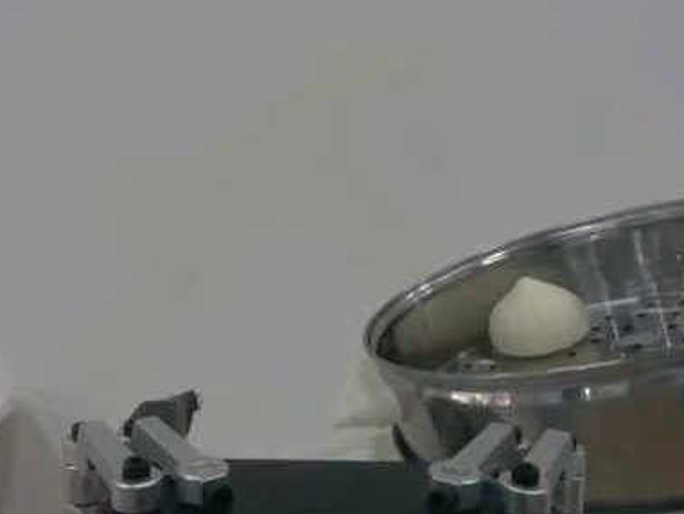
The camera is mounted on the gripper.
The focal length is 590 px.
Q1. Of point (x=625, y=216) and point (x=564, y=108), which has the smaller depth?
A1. Point (x=625, y=216).

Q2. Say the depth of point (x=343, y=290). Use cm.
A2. 69.9 cm.

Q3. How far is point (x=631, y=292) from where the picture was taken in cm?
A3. 50.5 cm.

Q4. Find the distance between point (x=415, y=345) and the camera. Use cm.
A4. 46.4 cm.

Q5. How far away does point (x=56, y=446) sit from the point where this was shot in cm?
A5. 70.1 cm.

